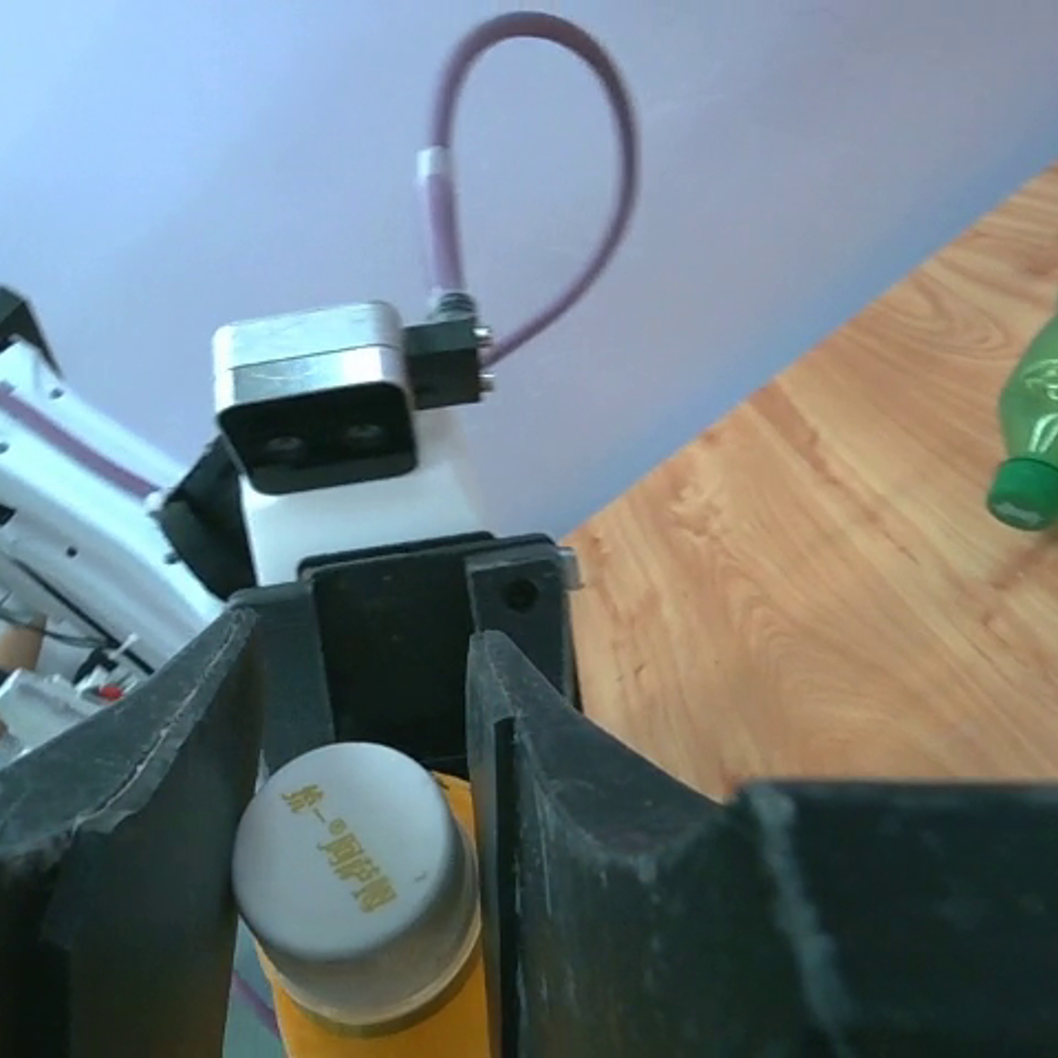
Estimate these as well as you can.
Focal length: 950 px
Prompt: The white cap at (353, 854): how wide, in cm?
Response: About 2.8 centimeters across.

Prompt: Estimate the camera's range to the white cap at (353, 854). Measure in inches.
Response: I'd estimate 4.7 inches.

